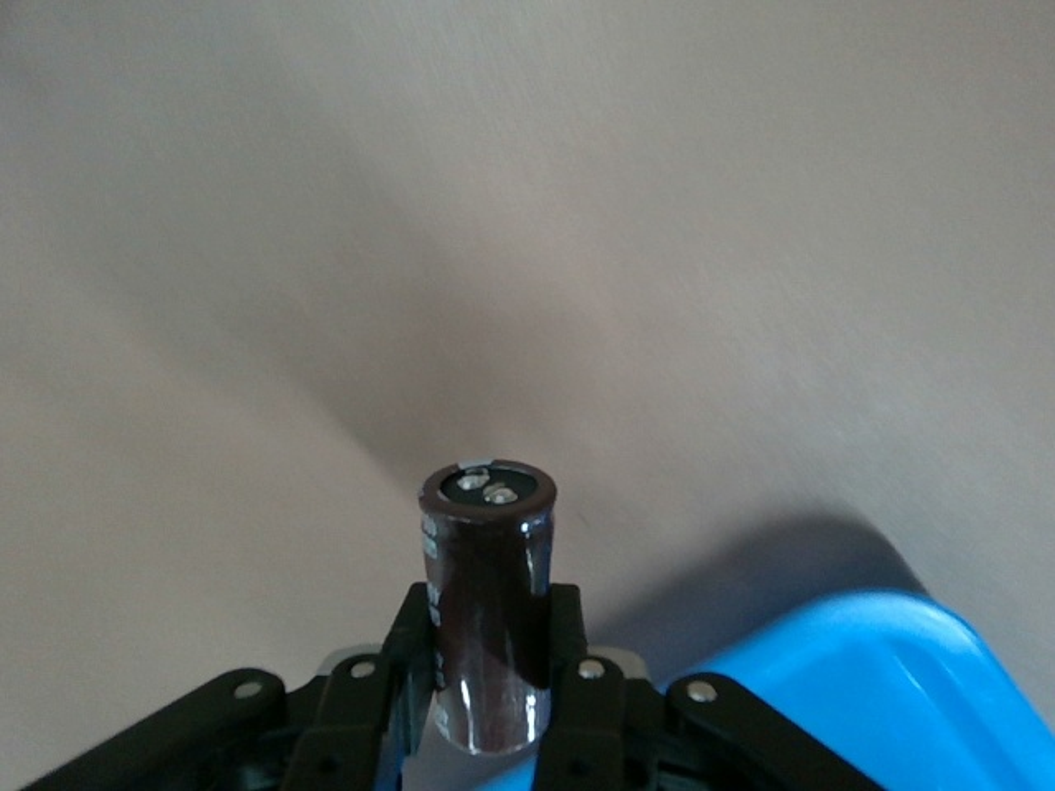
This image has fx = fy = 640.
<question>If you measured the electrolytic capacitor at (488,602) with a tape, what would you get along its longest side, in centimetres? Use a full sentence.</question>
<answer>The object referred to as the electrolytic capacitor at (488,602) is roughly 6.3 cm long.</answer>
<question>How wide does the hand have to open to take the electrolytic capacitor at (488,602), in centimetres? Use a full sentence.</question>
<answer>The estimated width of the electrolytic capacitor at (488,602) is 2.5 cm.</answer>
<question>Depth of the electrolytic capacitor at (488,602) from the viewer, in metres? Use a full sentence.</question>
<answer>The z-distance from the camera to the electrolytic capacitor at (488,602) is 0.128 m.</answer>
